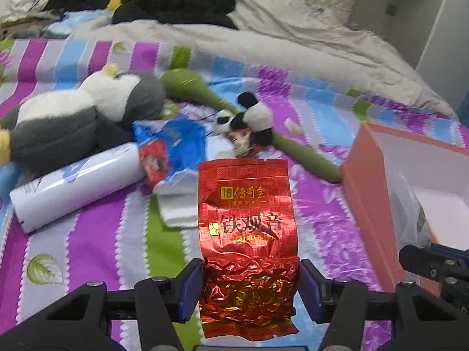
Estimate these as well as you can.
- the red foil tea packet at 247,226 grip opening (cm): 5.1
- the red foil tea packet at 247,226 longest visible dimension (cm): 9.2
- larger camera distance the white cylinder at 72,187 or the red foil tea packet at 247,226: white cylinder
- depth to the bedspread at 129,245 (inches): 12.8
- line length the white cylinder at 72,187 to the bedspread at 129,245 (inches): 4.4
